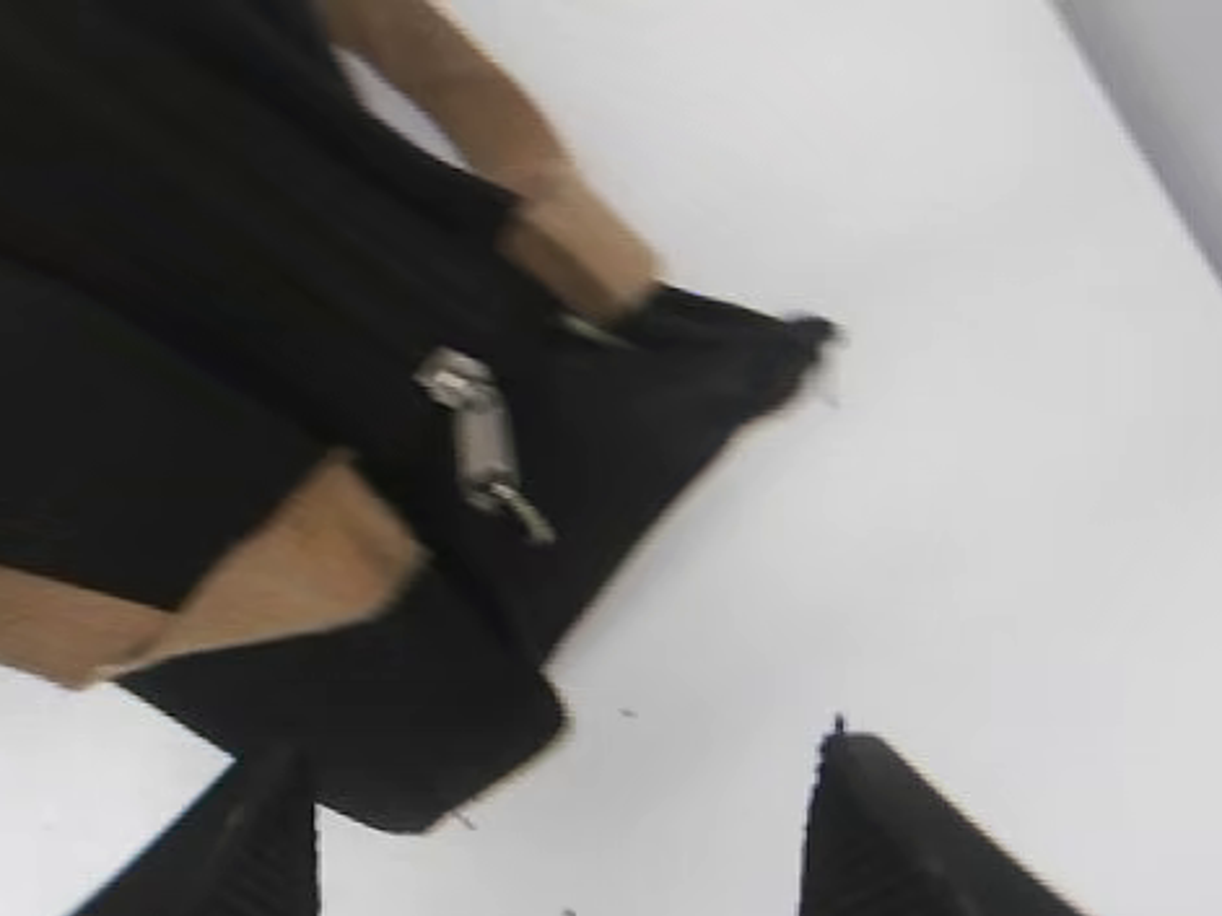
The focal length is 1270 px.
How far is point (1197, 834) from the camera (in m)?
0.420
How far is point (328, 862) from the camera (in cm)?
38.0
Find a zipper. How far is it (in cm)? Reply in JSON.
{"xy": [457, 382], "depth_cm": 34.2}
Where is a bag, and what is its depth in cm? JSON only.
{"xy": [198, 395], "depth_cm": 31.2}
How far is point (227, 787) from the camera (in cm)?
10.7
